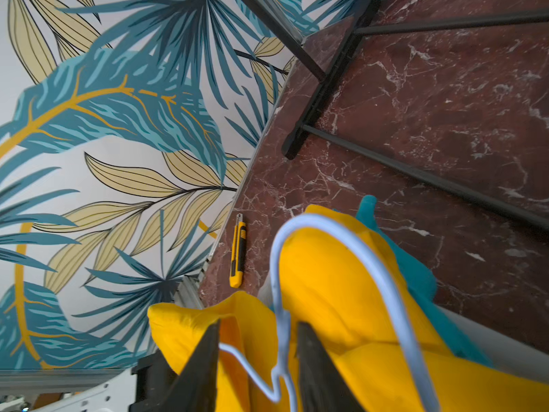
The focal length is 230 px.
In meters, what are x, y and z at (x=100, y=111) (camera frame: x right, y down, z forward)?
(-0.373, -0.188, 0.463)

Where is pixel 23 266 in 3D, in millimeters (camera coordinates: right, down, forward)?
(-528, 118, 447)

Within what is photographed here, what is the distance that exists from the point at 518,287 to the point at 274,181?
1.269 feet

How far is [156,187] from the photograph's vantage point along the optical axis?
0.567 m

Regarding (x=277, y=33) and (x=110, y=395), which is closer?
(x=110, y=395)

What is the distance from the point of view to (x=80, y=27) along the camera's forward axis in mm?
414

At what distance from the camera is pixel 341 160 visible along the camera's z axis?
410mm

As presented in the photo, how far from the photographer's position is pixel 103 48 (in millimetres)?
442

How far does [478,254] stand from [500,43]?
24.5 cm

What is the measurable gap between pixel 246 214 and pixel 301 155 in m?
0.184

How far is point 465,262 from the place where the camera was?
0.833 feet

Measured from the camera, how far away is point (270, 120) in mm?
625

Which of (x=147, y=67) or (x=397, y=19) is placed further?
(x=147, y=67)

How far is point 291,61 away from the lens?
2.352 feet

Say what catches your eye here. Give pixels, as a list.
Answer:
- pale blue hanger [272,271]

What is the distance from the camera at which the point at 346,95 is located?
45.2 centimetres

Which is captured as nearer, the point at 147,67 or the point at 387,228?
the point at 387,228

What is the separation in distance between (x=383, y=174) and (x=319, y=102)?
0.205 meters
